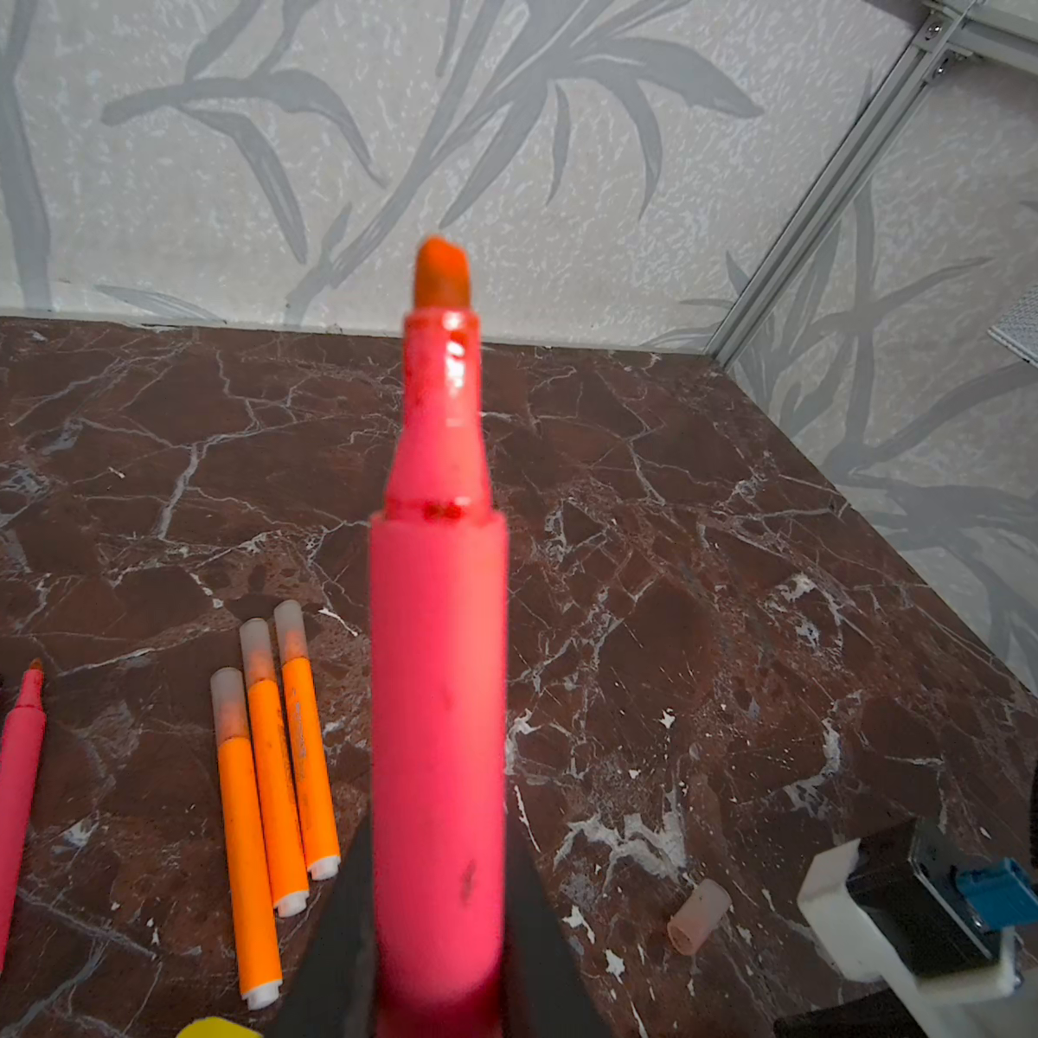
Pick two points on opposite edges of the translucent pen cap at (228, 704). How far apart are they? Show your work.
True size ~ 3.3 cm
Opposite edges: (225, 668), (232, 738)
Size in pixels = sqrt((232 - 225)**2 + (738 - 668)**2) = 70 px
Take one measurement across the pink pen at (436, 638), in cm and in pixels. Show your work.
True size ~ 1.4 cm
Opposite edges: (372, 638), (505, 638)
Size in pixels = 505 - 372 = 133 px
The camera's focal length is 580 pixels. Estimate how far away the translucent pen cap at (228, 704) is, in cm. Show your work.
Depth = focal length * true size / size in pixels = 580 * 3.3 / 70 = 27.3 cm
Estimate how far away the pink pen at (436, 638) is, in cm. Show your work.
Depth = focal length * true size / size in pixels = 580 * 1.4 / 133 = 6.1 cm
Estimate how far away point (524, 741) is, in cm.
33.8
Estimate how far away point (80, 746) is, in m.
0.27
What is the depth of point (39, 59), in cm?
37.1
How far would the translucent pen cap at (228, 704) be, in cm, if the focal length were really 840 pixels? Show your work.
Depth = focal length * true size / size in pixels = 840 * 3.3 / 70 = 39.6 cm
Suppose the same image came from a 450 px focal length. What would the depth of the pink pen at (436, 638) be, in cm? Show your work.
Depth = focal length * true size / size in pixels = 450 * 1.4 / 133 = 4.7 cm
